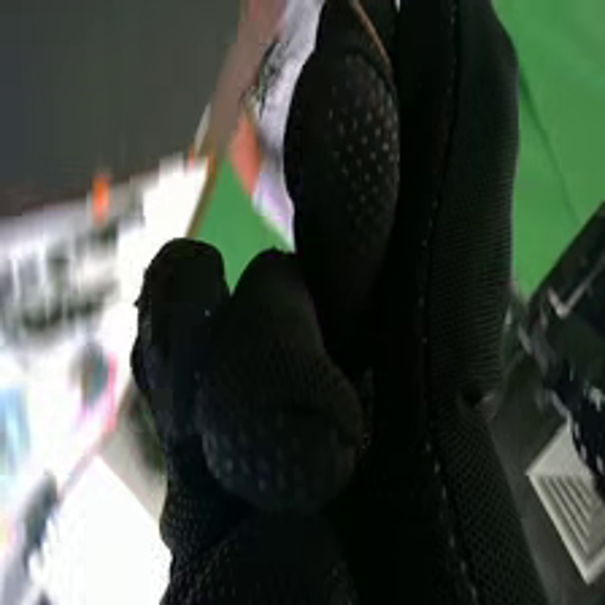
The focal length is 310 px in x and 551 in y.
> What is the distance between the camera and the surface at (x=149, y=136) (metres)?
0.20 metres
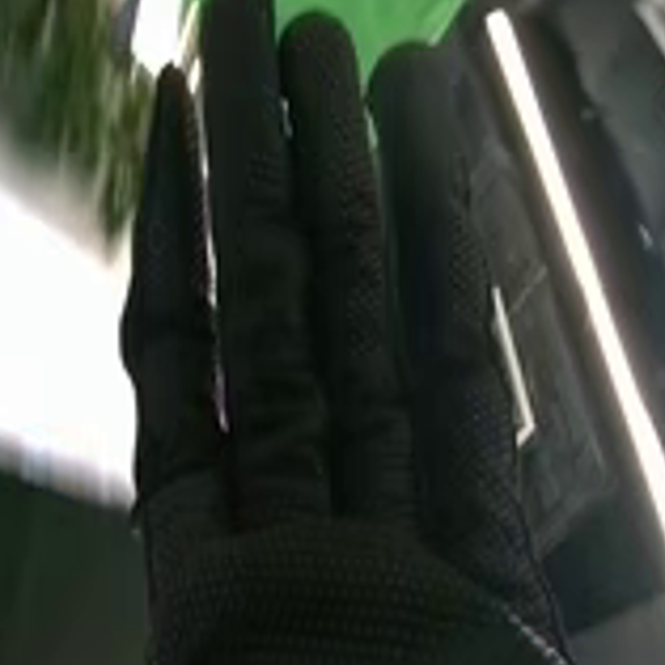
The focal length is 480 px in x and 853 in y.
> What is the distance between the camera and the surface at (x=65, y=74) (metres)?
1.94 metres
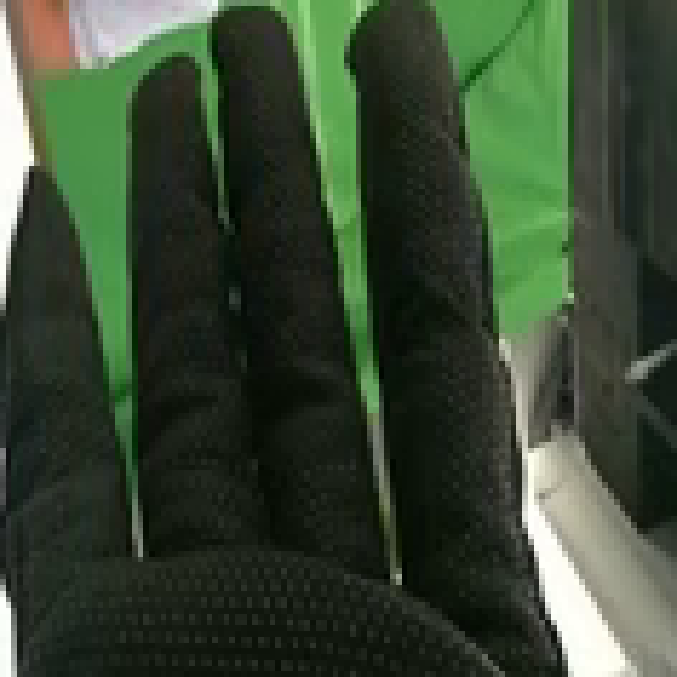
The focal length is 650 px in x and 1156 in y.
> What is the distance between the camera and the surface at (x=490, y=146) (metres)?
1.51 metres
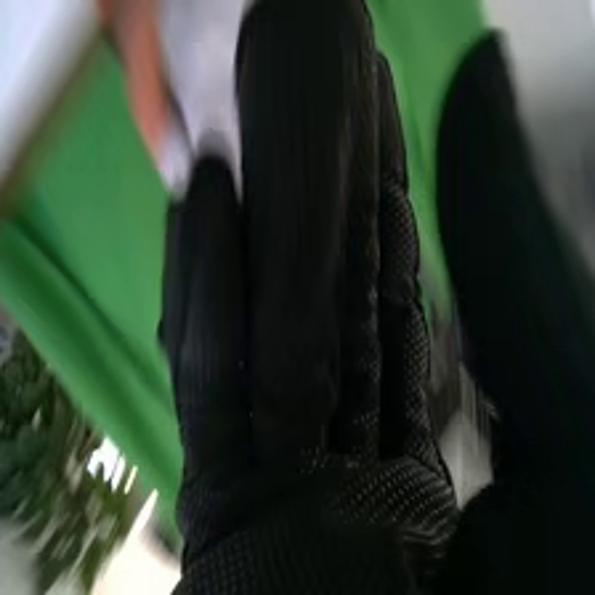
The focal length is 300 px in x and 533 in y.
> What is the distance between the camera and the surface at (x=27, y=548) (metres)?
1.72 metres
